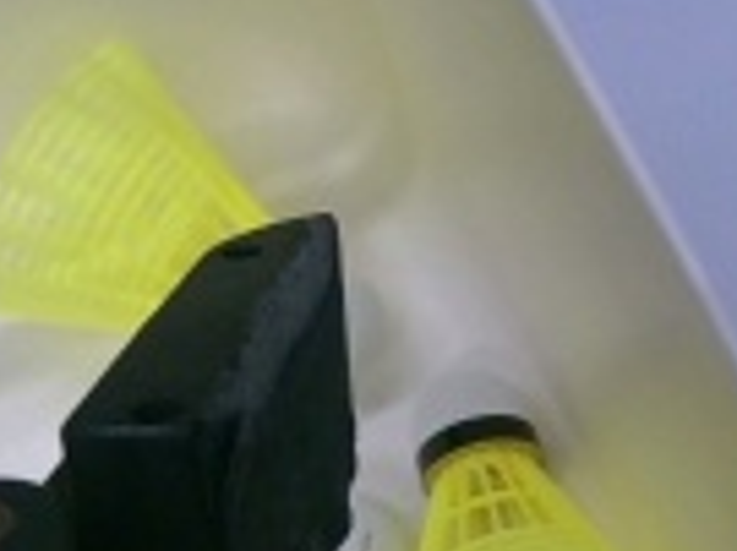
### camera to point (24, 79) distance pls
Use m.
0.271 m

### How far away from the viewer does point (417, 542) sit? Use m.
0.253 m

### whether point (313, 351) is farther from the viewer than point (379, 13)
No

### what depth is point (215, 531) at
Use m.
0.080 m

